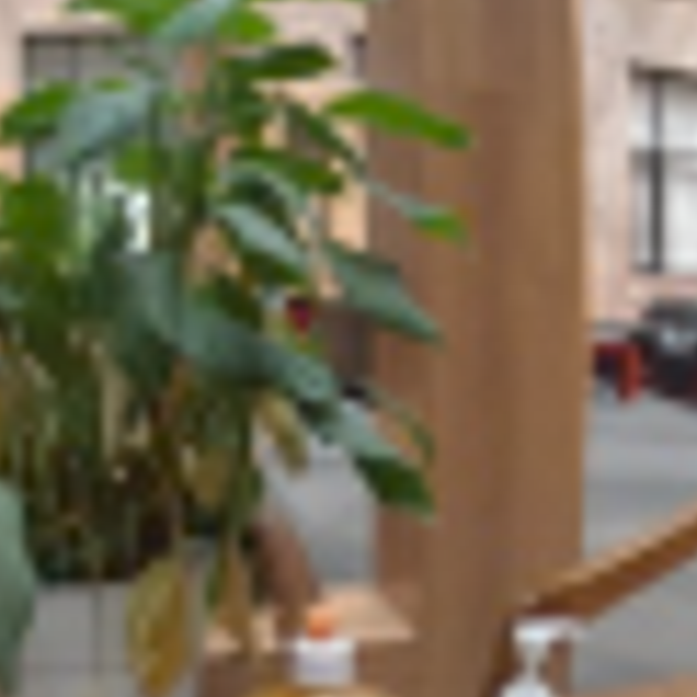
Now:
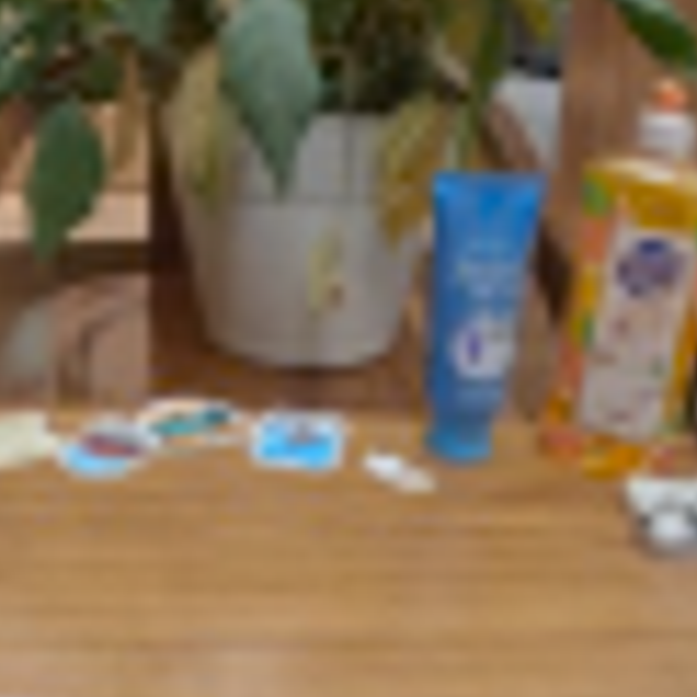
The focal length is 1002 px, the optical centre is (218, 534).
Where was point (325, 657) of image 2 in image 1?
out of view
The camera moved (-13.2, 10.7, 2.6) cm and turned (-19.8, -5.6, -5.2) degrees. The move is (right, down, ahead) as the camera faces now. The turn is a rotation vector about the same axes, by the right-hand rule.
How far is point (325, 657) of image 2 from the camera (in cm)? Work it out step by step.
Match in image 1: out of view, so can't triangulate
Estimated depth ≈ 41.5 cm
